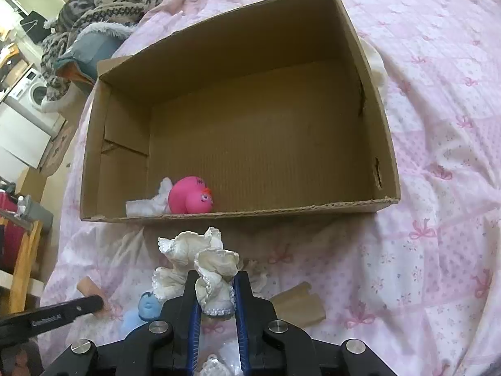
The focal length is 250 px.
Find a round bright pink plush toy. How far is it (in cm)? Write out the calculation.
Position in the image: (190, 196)
Edges: (168, 195), (211, 194)
Span in pixels = sqrt((211 - 168)^2 + (195 - 194)^2) = 43 px
Physical span ≈ 4.5 cm
Depth = focal length * physical span / span in pixels = 250 * 4.5 / 43 = 26.2 cm
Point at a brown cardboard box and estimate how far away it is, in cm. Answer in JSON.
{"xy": [260, 100], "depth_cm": 26.5}
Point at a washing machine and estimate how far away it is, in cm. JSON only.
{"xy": [26, 96], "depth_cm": 196.4}
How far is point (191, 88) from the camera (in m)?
0.30
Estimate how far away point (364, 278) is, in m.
0.17
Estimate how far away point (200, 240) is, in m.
0.13
